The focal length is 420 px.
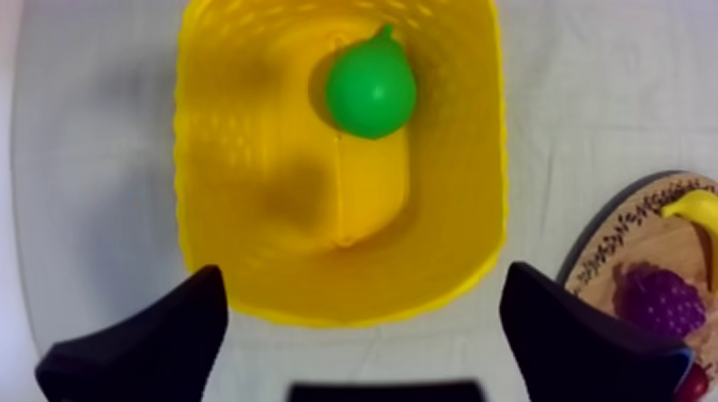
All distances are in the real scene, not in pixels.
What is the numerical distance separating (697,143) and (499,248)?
33.0 cm

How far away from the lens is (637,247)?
33.7 centimetres

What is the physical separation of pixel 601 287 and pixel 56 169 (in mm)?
549

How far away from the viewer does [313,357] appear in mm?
353

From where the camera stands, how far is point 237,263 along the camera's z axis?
256mm

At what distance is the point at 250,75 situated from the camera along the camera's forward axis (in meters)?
0.302

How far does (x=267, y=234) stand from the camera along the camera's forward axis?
1.062 ft

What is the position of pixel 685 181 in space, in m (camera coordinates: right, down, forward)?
(0.335, -0.023, 0.325)

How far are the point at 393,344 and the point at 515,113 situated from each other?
231mm

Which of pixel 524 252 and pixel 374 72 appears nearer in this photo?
pixel 374 72

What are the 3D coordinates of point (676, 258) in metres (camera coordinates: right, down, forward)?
(0.341, 0.058, 0.342)

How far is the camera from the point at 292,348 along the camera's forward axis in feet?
1.154

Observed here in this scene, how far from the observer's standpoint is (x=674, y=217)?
335 mm

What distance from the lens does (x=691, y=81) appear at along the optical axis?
335mm

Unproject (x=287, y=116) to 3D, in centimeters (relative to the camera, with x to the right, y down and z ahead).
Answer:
(-5.7, -7.1, 32.7)

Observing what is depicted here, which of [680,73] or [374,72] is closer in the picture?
[374,72]

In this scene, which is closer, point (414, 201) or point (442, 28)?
point (442, 28)

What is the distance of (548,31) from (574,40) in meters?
0.029

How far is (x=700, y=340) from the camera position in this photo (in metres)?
0.352

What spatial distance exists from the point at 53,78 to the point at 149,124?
13.8cm

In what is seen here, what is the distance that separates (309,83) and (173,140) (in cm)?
12.9
